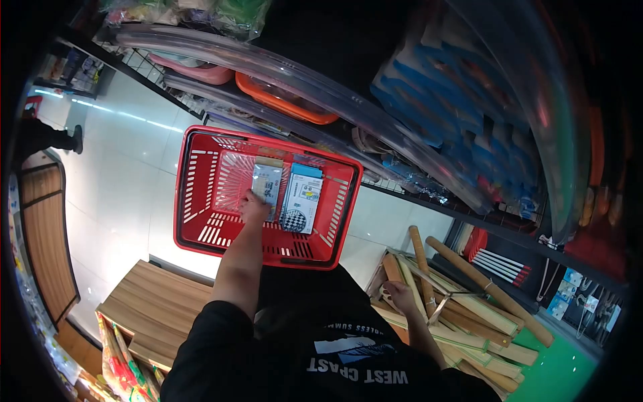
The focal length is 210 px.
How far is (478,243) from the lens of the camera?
4.724ft

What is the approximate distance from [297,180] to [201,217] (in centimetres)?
33.9

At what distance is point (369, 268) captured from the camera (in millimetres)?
1551

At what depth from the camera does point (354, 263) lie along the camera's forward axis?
1.513 meters

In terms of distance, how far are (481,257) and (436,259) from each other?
1.480ft

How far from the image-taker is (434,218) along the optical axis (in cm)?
187.5

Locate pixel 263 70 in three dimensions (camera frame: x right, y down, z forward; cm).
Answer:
(-7.8, -17.0, 21.4)

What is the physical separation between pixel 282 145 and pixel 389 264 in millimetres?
1250

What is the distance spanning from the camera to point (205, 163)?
53.1 centimetres

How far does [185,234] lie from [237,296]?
298 millimetres

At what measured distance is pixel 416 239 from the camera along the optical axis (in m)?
1.456

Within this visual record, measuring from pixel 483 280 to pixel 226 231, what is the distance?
1.553 meters

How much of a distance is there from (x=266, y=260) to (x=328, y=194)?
30.4 centimetres

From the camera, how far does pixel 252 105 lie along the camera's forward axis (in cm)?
46.0

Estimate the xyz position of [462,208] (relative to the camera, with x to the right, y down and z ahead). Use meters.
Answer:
(0.398, 0.012, 0.495)

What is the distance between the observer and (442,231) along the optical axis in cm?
173.7

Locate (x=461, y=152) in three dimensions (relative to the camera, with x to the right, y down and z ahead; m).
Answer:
(0.216, -0.082, 0.263)

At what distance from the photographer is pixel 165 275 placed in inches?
33.28
